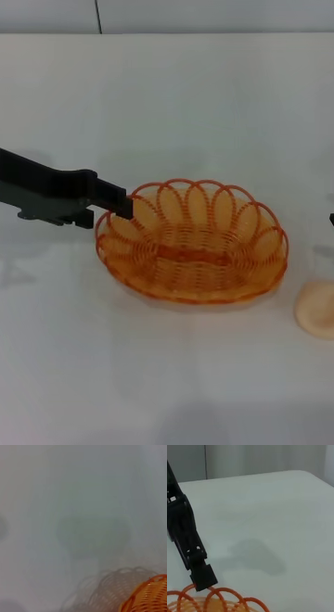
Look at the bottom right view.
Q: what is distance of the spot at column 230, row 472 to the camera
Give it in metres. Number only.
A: 1.720
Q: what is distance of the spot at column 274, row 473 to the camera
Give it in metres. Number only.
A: 0.902
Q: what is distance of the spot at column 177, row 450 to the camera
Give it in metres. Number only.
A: 2.091
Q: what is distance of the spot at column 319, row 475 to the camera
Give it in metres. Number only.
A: 0.987
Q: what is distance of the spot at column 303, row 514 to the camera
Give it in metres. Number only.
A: 0.701
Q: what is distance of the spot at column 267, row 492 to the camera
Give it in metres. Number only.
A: 0.796
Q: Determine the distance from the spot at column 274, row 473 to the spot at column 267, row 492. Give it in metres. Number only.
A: 0.119
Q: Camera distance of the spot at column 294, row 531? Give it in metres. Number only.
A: 0.645
